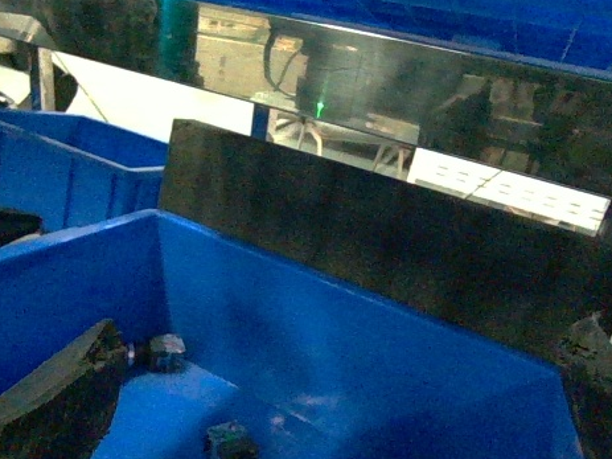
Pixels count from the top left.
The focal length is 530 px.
What's the depth to pixel <461, 367>?
Answer:
48.5 centimeters
What's the camera's distance to pixel <588, 425>?
Answer:
9.2 centimeters
Find the distance between pixel <438, 224> and the camera.
Answer:
49.0 centimeters
i need the depth for pixel <257, 257>
Answer:
55.8 centimeters
Depth check: is pixel <302, 326> in front of pixel <600, 422> from the camera's point of view? True or false?
Answer:
False
depth from camera for pixel <600, 351>
Answer:
9.0 centimeters
Distance, pixel <461, 367> to pixel <302, 326>?
Answer:
16.1 centimeters
Measure pixel <257, 257> to pixel <588, 425>, straight line.
Answer:
47.6 centimeters
